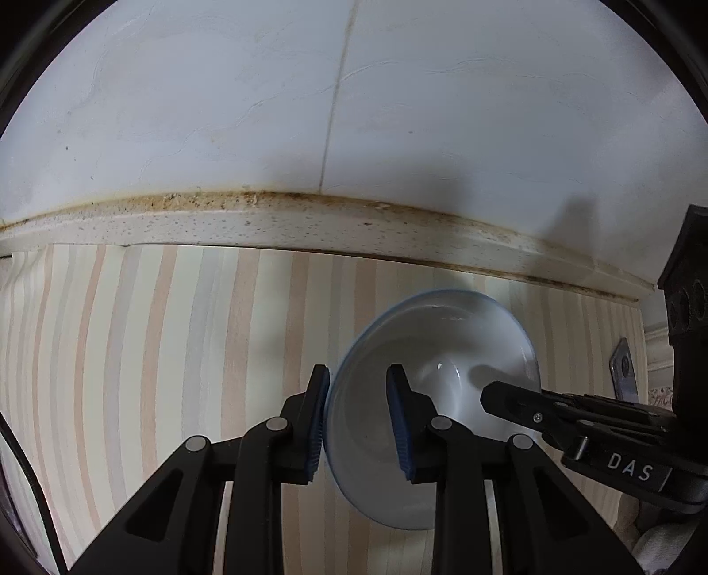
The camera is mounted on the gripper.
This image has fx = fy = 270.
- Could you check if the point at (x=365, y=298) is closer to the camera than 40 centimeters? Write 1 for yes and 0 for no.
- 1
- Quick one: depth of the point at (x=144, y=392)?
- 13.7 centimeters or so.
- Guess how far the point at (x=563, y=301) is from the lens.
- Approximately 23.6 centimeters.
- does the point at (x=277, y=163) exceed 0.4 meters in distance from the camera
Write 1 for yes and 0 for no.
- 0
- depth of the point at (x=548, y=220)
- Around 19.0 centimeters.
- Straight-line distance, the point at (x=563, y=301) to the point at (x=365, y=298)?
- Straight line: 22.5 centimeters.
